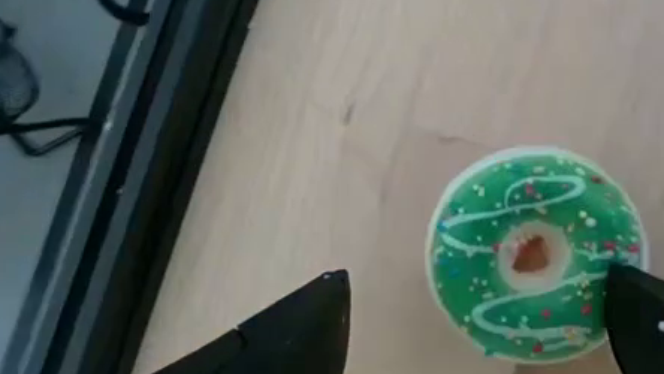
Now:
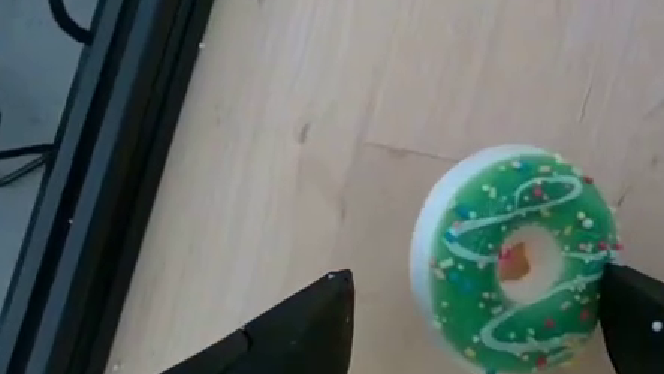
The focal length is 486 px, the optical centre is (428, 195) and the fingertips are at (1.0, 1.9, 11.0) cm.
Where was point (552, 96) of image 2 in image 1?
[602, 91]
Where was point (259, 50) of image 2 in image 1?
[308, 31]
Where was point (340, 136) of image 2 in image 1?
[385, 120]
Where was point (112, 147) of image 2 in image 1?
[164, 120]
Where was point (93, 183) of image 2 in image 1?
[144, 154]
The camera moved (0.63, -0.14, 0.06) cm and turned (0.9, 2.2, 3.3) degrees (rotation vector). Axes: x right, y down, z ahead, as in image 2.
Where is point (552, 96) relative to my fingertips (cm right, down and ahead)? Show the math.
In image 1: (602, 91)
Lens distortion: small
Corrected for the turn = (602, 91) rotated by (-0.9, -2.2, -3.3) degrees = (575, 91)
Parallax in x = 575 − 552 = 23 px
Pixels from centre = 575 − 428 = 147 px
Depth = (focal length × move right − pixels from centre × move ahead) / parallax = (486 × 0.63 − 147 × 0.06) / 23 = (306.18 − 8.82) / 23 = 297.36 / 23 = 12.9 cm
Right of the camera = (x − centre x) × depth / focal length = (552 − 428) × 12.9 / 486 = 3.3 cm
Down from the camera = (y − centre y) × depth / focal length = (96 − 195) × 12.9 / 486 = -2.6 cm
From the fingertips = (right, down, depth) − fingertips = (3.3, -2.6, 12.9) − (1.0, 1.9, 11.0) = (2.3, -4.5, 1.9) cm
Between the fingers? no
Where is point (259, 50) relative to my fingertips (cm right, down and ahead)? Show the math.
In image 1: (308, 31)
Lens distortion: small
Corrected for the turn = (308, 31) rotated by (-0.9, -2.2, -3.3) degrees = (280, 46)
Parallax in x = 280 − 259 = 21 px
Pixels from centre = 280 − 428 = -148 px
Depth = (focal length × move right − pixels from centre × move ahead) / parallax = (486 × 0.63 − (-148) × 0.06) / 21 = (306.18 − (-8.88)) / 21 = 315.06 / 21 = 15.0 cm
Right of the camera = (x − centre x) × depth / focal length = (259 − 428) × 15.0 / 486 = -5.2 cm
Down from the camera = (y − centre y) × depth / focal length = (50 − 195) × 15.0 / 486 = -4.5 cm
From the fingertips = (right, down, depth) − fingertips = (-5.2, -4.5, 15.0) − (1.0, 1.9, 11.0) = (-6.2, -6.4, 4.0) cm
Between the fingers? no
